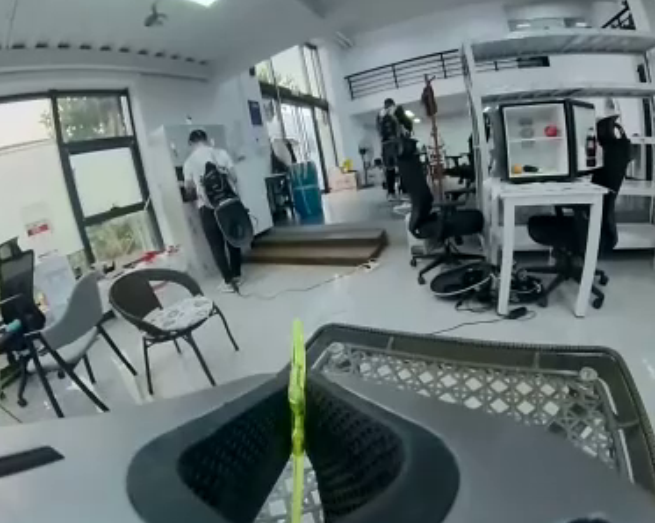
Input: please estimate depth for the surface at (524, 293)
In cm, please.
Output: 149.3 centimetres
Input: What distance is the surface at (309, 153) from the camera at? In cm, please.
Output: 562.3 centimetres
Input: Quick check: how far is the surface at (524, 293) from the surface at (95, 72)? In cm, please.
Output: 435.5 centimetres
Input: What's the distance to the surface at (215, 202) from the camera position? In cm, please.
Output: 220.8 centimetres
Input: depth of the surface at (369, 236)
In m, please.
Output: 2.766 metres
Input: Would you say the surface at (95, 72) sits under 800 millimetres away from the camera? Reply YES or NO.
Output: NO
